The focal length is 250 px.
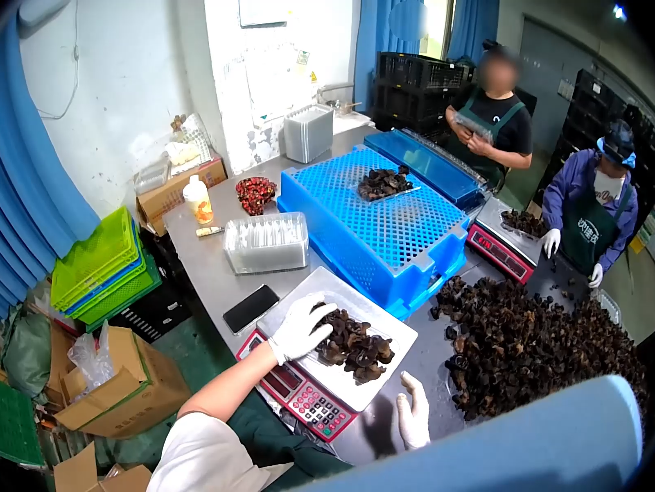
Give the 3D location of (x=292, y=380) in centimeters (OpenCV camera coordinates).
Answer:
(-7.3, 28.8, 48.0)

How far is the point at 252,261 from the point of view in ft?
2.218

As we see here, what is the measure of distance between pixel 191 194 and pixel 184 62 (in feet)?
2.607

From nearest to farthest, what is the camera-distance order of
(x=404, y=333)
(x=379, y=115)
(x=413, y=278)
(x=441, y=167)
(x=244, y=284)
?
(x=404, y=333), (x=413, y=278), (x=244, y=284), (x=441, y=167), (x=379, y=115)

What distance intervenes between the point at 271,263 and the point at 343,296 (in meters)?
0.237

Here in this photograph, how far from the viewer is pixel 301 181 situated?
76.2 cm

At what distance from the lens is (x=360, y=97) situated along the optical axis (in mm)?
1690

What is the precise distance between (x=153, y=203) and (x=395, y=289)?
3.372 ft

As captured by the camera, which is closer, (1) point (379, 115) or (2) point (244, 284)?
(2) point (244, 284)

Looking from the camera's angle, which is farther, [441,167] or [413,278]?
[441,167]

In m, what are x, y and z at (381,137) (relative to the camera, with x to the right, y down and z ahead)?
(0.242, -0.476, 1.013)

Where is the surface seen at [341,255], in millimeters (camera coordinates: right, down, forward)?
(39, 25, 697)

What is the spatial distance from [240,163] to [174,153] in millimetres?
342

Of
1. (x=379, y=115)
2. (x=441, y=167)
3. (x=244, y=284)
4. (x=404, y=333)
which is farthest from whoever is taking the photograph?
(x=379, y=115)

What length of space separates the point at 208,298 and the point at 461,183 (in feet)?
3.027

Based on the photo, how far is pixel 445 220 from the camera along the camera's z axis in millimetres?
665

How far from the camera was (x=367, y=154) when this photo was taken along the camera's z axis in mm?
873

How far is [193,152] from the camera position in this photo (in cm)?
102.2

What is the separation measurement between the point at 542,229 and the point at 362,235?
74.1 centimetres

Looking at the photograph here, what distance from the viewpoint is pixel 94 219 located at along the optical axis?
0.895 metres

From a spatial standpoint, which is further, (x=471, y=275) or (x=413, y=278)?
(x=471, y=275)

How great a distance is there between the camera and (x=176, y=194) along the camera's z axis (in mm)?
981

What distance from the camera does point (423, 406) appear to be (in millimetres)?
343
